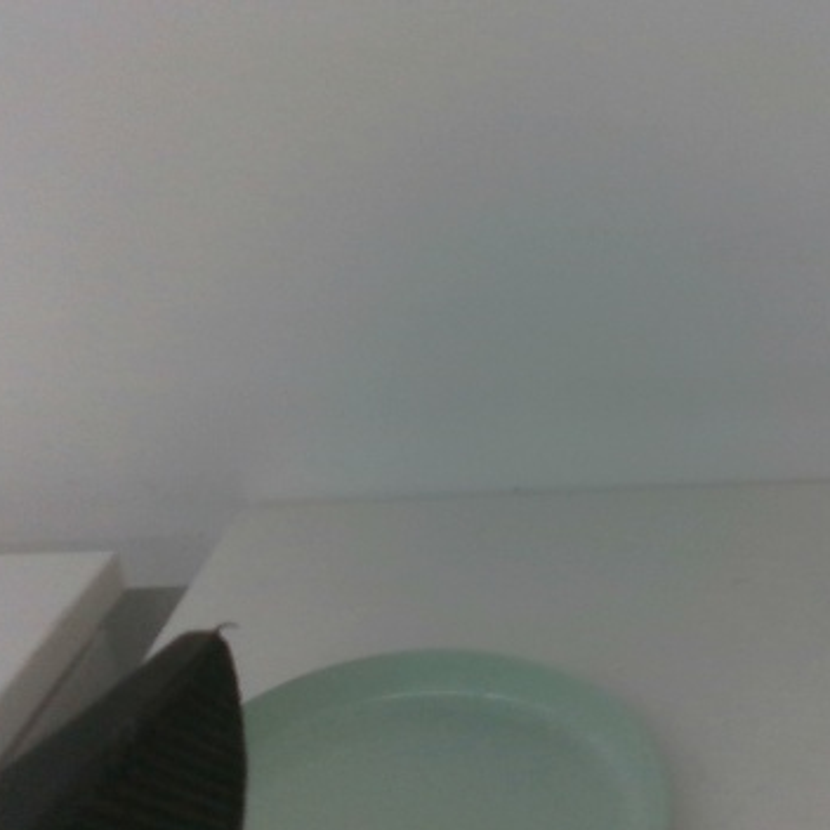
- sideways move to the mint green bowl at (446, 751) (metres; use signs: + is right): -0.039
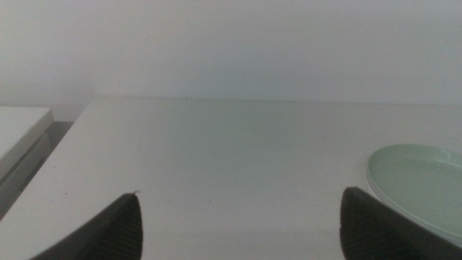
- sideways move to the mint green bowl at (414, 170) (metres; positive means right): 0.242
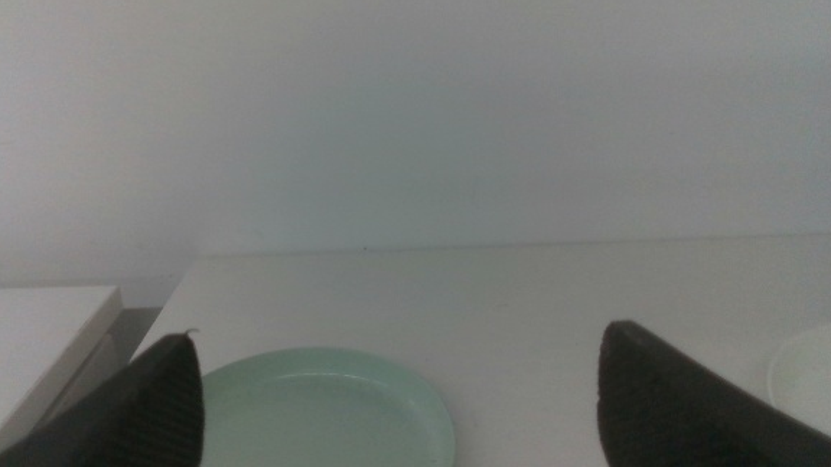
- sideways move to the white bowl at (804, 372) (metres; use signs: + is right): 0.275
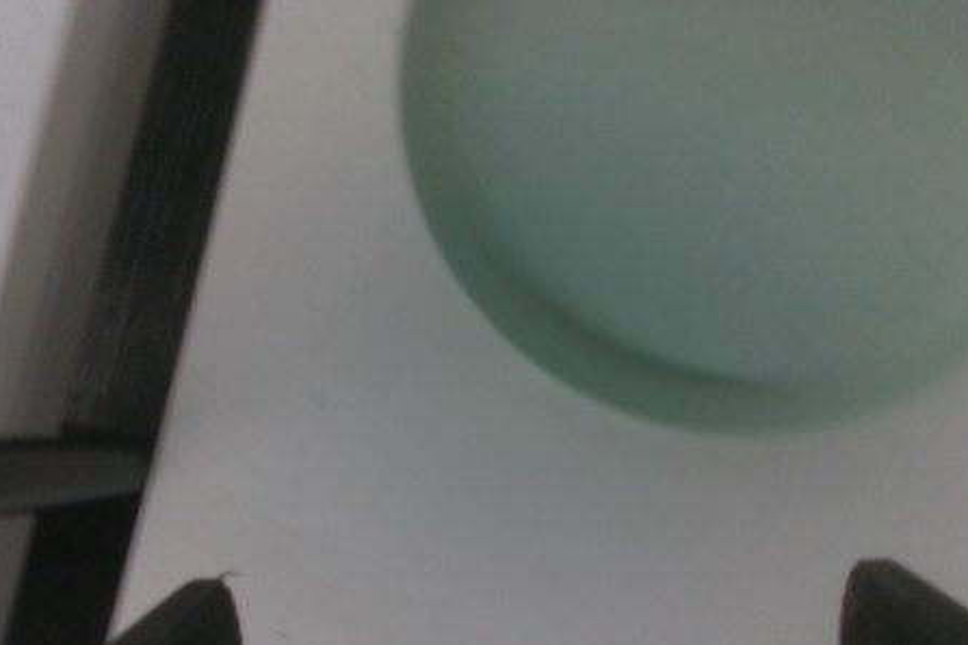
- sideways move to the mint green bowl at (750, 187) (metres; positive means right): 0.064
